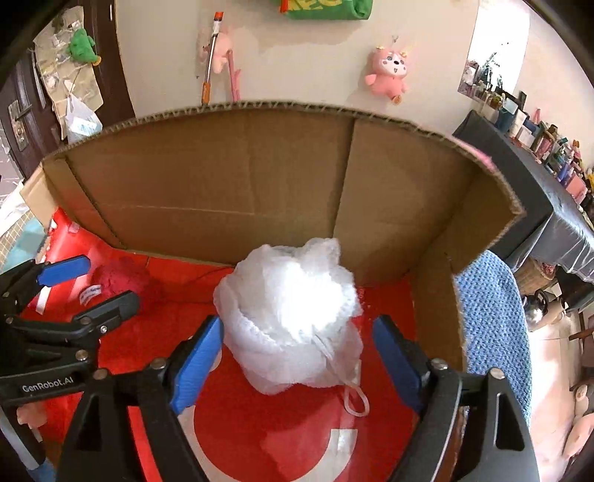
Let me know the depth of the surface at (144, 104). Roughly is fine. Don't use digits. Thirty-five inches.
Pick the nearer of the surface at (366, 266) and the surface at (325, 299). The surface at (325, 299).
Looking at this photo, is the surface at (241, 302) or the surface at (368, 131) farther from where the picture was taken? The surface at (241, 302).
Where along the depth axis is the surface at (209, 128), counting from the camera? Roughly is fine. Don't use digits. Three inches.
